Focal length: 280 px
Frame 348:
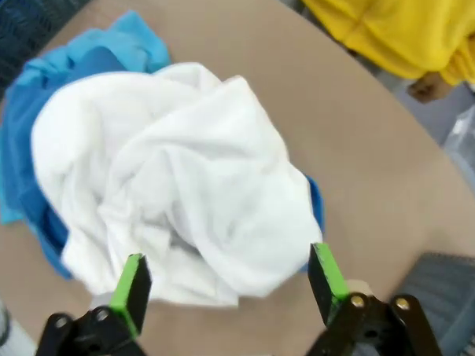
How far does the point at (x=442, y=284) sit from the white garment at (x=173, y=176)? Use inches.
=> Approximately 11.3 inches.
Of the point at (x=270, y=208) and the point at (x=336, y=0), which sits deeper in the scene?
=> The point at (x=336, y=0), I'd say.
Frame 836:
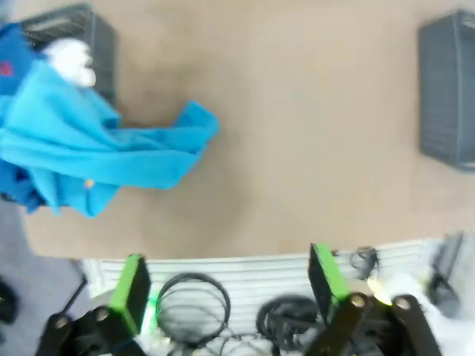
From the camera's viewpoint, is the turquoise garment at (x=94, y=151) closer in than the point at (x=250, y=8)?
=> Yes
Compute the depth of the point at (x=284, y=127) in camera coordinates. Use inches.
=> It's 19.3 inches away.
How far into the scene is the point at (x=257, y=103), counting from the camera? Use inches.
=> Roughly 18.8 inches.
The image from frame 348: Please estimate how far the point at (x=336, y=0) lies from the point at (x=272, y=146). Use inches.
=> Close to 13.4 inches.
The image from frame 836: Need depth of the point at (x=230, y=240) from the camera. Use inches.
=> The depth is 21.3 inches.
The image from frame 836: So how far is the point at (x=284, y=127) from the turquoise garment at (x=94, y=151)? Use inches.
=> Around 12.4 inches.
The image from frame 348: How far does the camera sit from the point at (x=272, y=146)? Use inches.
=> It's 9.1 inches away.
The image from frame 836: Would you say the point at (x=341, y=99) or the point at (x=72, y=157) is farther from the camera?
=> The farther one is the point at (x=341, y=99).
